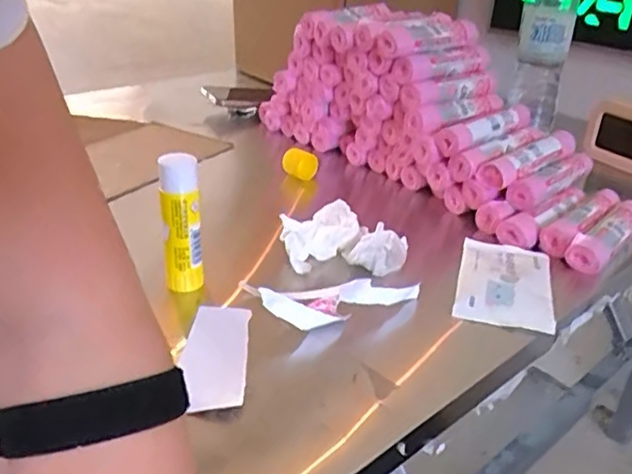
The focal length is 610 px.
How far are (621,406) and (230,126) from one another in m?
0.818

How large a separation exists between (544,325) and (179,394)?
293 mm

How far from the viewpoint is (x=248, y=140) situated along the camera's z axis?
3.004 feet

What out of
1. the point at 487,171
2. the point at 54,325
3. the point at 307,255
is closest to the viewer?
the point at 54,325

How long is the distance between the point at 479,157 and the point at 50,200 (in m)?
0.455

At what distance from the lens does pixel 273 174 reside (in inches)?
35.28

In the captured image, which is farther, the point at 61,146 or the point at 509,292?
the point at 509,292

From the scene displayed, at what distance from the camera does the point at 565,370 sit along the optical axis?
3.755ft

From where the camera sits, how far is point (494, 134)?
0.636 meters

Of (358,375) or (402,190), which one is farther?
(402,190)

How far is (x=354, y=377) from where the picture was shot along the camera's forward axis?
400 millimetres

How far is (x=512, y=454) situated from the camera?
2.089ft

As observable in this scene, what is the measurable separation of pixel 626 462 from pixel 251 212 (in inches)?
28.50

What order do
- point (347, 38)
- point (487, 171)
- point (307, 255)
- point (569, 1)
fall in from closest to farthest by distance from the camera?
point (307, 255) < point (487, 171) < point (347, 38) < point (569, 1)

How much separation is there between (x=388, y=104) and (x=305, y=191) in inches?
5.54

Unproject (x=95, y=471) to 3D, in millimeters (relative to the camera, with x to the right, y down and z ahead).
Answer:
(-91, 96, 249)

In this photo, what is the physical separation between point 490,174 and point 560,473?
0.586 meters

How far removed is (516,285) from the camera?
47.7cm

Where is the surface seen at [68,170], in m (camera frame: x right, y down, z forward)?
(-0.099, -0.027, 0.243)

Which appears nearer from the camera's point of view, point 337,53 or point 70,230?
point 70,230

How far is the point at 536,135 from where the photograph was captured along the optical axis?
643mm

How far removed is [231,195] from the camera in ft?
3.146

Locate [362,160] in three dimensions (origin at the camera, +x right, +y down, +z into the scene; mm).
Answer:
(57, -95, 751)
